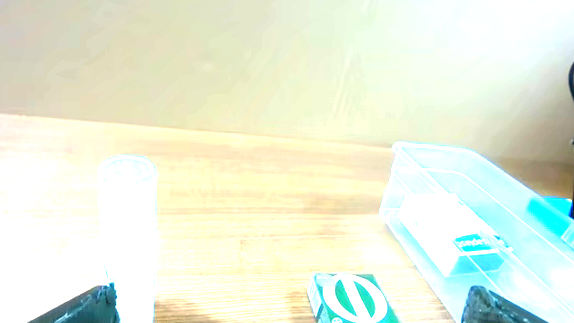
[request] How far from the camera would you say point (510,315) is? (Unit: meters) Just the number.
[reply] 0.074
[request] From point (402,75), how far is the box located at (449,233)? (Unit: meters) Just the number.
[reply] 0.365
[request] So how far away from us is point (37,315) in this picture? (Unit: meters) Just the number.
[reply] 0.263
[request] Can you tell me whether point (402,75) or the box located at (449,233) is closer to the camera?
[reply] box located at (449,233)
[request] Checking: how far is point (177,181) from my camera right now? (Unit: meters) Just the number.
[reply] 0.461
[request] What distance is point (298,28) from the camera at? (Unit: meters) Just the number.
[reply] 0.560
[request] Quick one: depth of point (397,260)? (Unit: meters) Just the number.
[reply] 0.401
